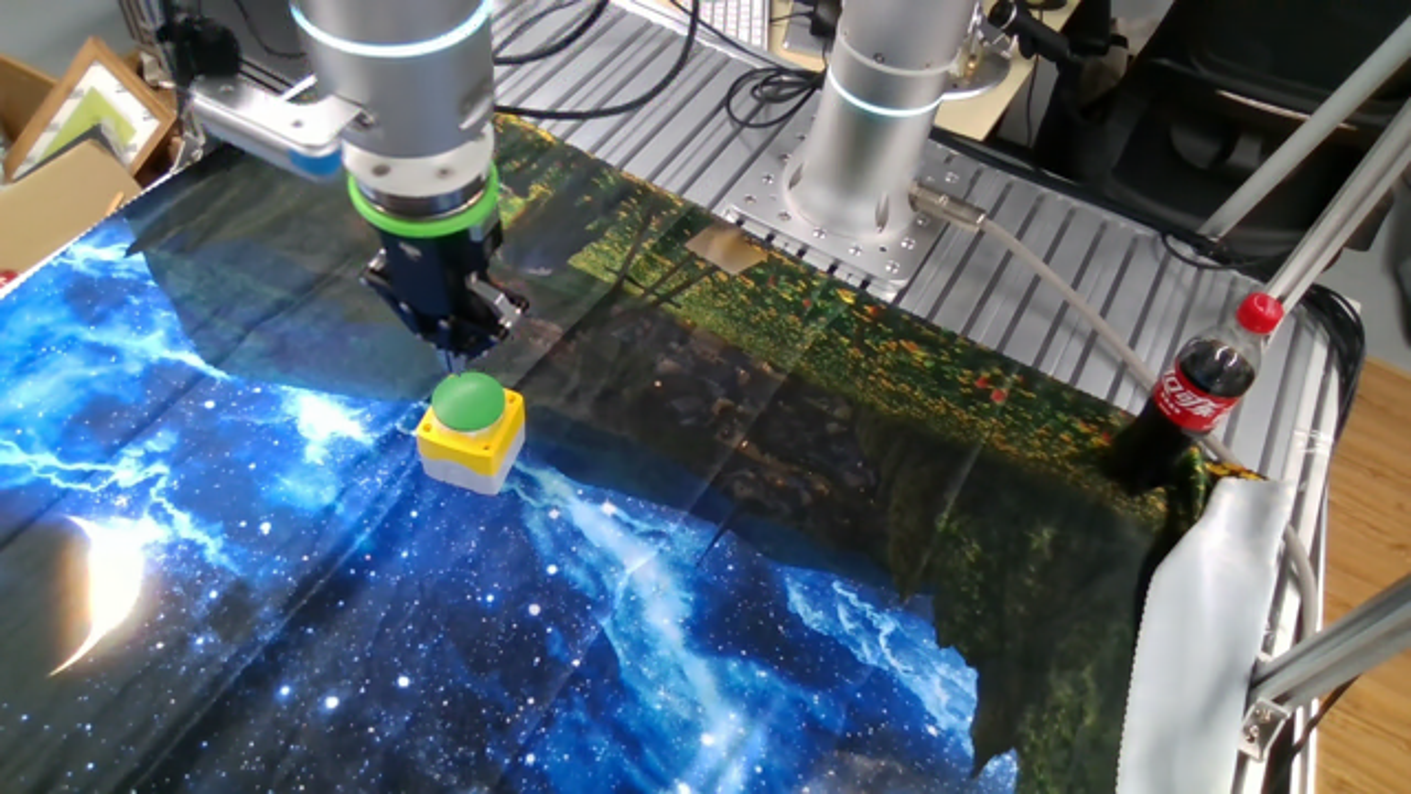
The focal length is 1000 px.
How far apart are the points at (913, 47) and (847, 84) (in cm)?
8.4
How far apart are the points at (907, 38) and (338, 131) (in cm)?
59.4
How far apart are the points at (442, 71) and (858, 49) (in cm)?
57.6
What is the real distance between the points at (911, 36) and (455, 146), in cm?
55.1
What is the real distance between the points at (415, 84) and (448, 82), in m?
0.017
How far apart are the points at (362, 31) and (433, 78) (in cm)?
4.3
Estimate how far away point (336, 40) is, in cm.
49.1
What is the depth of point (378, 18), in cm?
47.2
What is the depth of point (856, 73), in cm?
99.8
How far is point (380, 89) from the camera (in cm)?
50.7
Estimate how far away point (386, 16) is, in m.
0.472
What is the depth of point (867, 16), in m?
0.955
